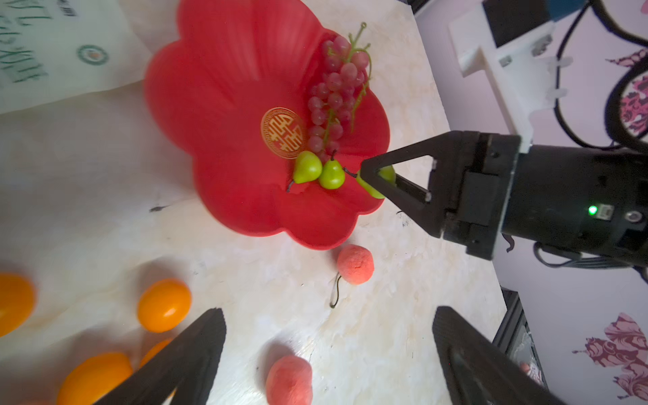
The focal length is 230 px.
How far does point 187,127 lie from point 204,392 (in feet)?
0.53

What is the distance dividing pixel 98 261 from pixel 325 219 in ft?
0.59

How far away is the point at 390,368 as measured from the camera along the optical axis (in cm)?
29.6

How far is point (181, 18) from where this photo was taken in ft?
0.57

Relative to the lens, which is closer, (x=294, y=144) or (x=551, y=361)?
(x=294, y=144)

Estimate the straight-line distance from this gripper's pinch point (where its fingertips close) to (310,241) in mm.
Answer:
112

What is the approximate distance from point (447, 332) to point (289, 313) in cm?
18.3

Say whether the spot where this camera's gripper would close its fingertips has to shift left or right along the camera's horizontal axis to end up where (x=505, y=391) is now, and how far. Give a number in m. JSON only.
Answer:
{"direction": "right", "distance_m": 0.046}

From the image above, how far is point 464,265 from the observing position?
0.45m

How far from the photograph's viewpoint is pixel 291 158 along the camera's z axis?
10.41 inches

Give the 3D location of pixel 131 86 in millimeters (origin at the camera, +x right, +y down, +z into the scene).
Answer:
(-166, -83, 190)

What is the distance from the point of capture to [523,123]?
12.8 cm

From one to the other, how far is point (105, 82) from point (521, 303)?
2.753 ft

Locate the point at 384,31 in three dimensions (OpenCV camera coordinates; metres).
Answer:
(0.112, -0.292, 0.440)

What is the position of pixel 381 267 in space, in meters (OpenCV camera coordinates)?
(0.076, 0.099, 0.319)

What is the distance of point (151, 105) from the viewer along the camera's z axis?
0.15 meters

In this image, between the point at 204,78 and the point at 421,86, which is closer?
the point at 204,78

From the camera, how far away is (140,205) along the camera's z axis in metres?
0.18

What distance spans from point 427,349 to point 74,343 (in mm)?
393

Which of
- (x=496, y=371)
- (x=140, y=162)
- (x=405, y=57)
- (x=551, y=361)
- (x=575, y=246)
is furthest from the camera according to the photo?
(x=551, y=361)

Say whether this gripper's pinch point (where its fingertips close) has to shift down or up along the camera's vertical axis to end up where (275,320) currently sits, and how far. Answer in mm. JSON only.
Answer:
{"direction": "down", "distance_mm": 68}

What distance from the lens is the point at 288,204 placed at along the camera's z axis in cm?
23.8

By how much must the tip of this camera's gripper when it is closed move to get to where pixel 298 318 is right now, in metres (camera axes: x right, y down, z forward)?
(-0.030, 0.073, 0.143)

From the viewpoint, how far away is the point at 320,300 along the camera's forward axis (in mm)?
256

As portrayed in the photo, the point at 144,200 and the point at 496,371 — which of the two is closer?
the point at 496,371

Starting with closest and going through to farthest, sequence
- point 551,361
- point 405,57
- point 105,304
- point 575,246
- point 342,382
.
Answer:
point 575,246, point 105,304, point 342,382, point 405,57, point 551,361

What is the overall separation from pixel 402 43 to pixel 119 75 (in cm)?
47.9
